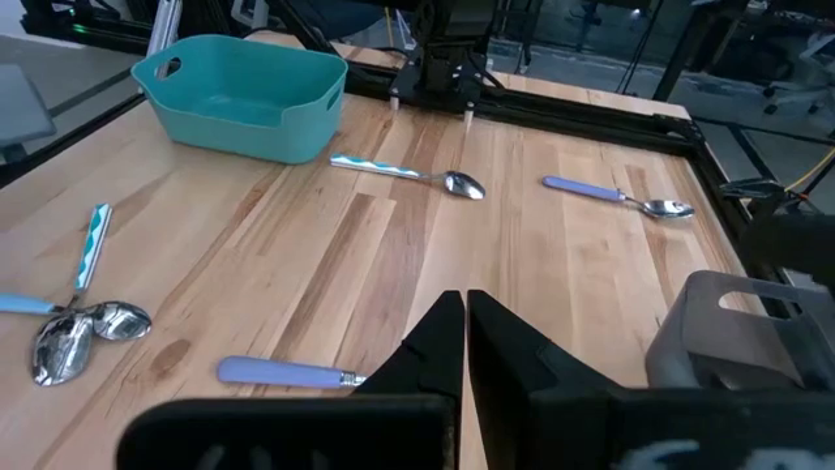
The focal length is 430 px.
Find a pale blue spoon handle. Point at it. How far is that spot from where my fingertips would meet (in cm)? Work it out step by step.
Where the fingertips would meet: at (466, 309), depth ~ 10.9 cm
Pale blue spoon handle: at (244, 370), depth ~ 29.0 cm
Forward = object depth - fingertip depth = 29.0 - 10.9 = 18.1 cm
Right of the fingertips ~ -13.5 cm
Down from the fingertips ~ 7.3 cm
Total distance = sqrt(forward**2 + right**2 + down**2) = sqrt(18.1**2 + (-13.5)**2 + 7.3**2) = 23.7 cm
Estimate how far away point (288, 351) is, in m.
0.309
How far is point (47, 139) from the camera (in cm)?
46.7
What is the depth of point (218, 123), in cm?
44.7
